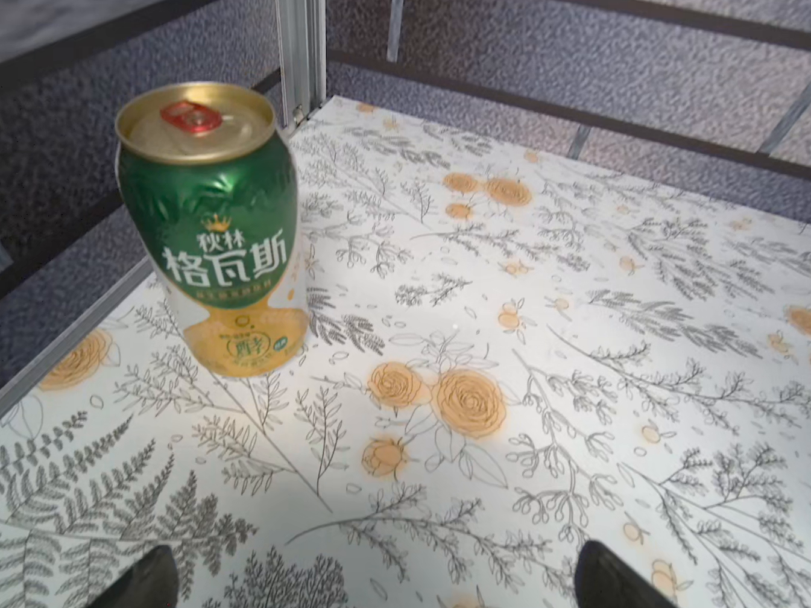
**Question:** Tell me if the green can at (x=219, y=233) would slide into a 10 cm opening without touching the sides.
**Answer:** Yes.

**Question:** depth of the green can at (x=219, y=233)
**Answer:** About 14.1 cm.

